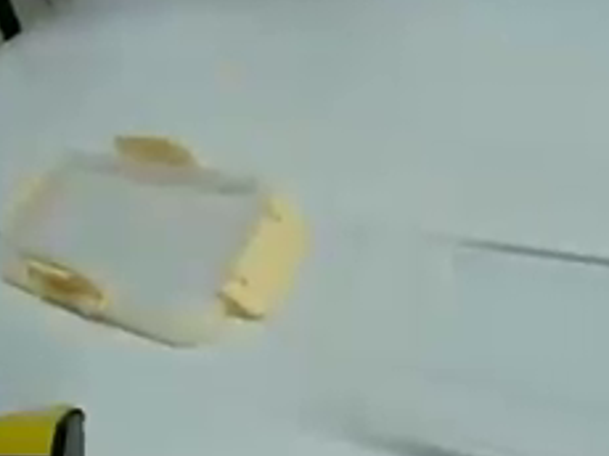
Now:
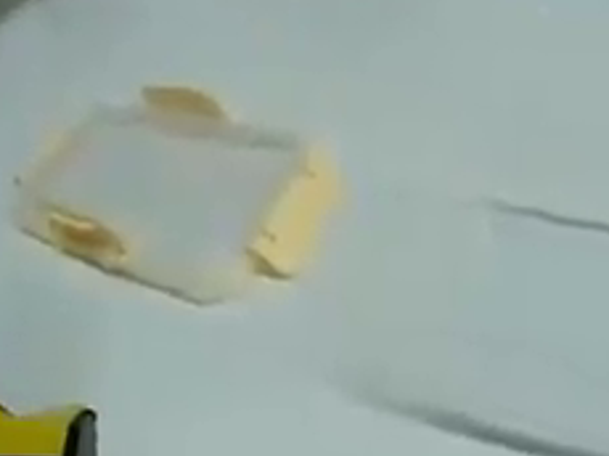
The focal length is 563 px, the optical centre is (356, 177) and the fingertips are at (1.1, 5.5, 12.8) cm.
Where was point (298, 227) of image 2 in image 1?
[268, 270]
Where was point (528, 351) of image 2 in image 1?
[501, 381]
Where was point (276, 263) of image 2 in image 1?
[248, 306]
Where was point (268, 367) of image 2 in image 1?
[245, 406]
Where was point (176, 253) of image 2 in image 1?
[151, 298]
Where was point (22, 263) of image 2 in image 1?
[3, 311]
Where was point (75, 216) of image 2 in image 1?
[54, 264]
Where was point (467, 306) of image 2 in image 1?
[437, 340]
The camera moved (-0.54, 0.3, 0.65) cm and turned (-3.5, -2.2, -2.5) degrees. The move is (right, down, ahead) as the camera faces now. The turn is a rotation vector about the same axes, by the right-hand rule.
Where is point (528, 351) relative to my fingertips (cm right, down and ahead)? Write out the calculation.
Match in image 1: (501, 381)
Lens distortion: too large to triangulate
Estimated depth ≈ 20.5 cm
Right of the camera ≈ 6.7 cm
Down from the camera ≈ 6.8 cm
Offset = (right, down, depth) − fingertips = (6.7, 6.8, 20.5) − (1.1, 5.5, 12.8) = (5.6, 1.3, 7.7) cm
If I closed now, would that point be between the fingertips? no
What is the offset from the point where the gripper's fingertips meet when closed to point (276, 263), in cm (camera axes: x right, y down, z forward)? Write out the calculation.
Match in image 1: (248, 306)
Lens distortion: small
Without the rotation = (248, 306) rotated by (3.5, 2.2, 2.5) degrees = (267, 265)
Disparity in x = 267 − 276 = -9 px, too small to triangulate
Estimated depth ≈ 24.4 cm
Right of the camera = (x − centre x) × depth ÷ focal length = (276 − 356) × 24.4 ÷ 563 = -3.5 cm
Down from the camera = (y − centre y) × depth ÷ focal length = (263 − 177) × 24.4 ÷ 563 = 3.7 cm
Offset = (right, down, depth) − fingertips = (-3.5, 3.7, 24.4) − (1.1, 5.5, 12.8) = (-4.6, -1.8, 11.6) cm
If I closed now, would that point be between the fingertips? no
